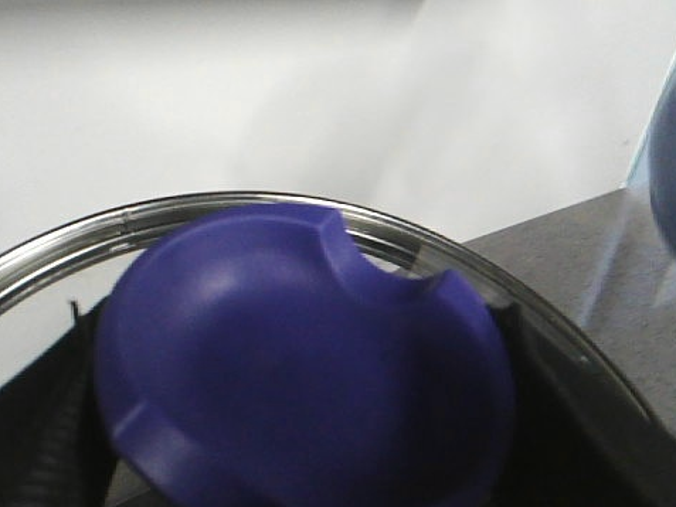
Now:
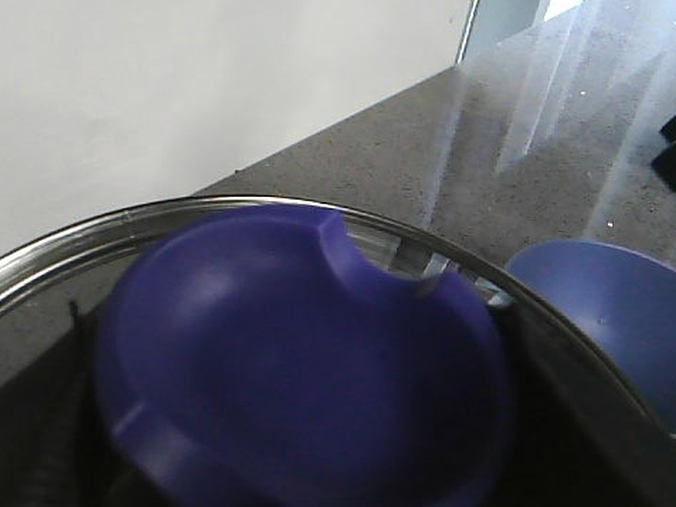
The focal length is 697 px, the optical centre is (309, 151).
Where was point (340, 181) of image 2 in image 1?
hidden
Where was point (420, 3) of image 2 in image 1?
[594, 127]
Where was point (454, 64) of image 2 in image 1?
[622, 186]
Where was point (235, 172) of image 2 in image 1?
hidden
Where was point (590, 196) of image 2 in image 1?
out of view
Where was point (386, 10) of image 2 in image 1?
[559, 131]
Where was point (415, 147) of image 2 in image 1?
[576, 266]
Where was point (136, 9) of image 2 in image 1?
[342, 116]
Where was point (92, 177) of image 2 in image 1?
hidden
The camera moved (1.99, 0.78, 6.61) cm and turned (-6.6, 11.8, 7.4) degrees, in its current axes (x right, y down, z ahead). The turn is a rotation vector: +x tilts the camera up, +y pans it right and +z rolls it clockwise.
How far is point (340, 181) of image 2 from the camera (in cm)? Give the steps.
In image 1: hidden, so can't triangulate
Depth ≈ 59.7 cm
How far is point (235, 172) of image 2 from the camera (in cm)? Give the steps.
In image 1: hidden, so can't triangulate
Depth ≈ 59.1 cm
